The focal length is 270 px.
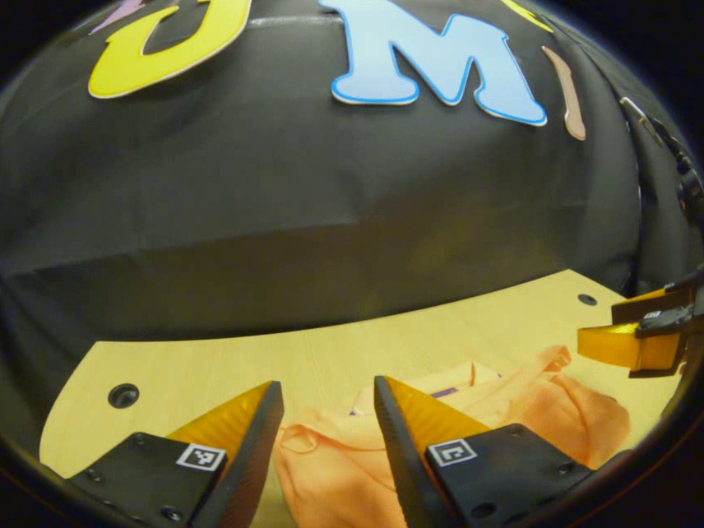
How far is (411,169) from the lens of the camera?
342 millimetres

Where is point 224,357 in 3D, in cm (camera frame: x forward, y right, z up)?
(32.1, -17.8, -15.2)

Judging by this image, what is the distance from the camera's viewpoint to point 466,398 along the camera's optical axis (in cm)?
23.5

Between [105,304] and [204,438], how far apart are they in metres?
0.447

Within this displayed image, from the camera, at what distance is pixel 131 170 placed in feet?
0.832

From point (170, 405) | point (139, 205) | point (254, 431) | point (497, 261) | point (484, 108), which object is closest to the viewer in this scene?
point (254, 431)

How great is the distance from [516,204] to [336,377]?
17.57 inches

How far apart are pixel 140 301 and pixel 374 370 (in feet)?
1.257

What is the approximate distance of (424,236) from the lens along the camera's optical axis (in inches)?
15.43

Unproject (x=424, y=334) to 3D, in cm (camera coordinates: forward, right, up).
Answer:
(37.4, 11.1, -11.9)

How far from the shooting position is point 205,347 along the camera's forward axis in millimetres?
337

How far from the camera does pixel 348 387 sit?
28.0 centimetres

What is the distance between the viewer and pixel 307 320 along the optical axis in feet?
1.333

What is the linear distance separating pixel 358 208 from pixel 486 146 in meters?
0.255

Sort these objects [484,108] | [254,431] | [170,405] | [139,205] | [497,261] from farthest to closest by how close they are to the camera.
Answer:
1. [497,261]
2. [484,108]
3. [139,205]
4. [170,405]
5. [254,431]

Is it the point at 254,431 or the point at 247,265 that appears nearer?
the point at 254,431

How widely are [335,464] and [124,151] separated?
513 mm

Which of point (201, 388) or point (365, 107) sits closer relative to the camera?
point (201, 388)

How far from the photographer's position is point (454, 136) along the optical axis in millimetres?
339

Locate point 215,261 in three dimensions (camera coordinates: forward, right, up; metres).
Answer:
(0.334, -0.192, 0.005)

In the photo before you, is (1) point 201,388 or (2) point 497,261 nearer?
(1) point 201,388

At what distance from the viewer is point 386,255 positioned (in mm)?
391

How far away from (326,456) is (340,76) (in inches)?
19.94
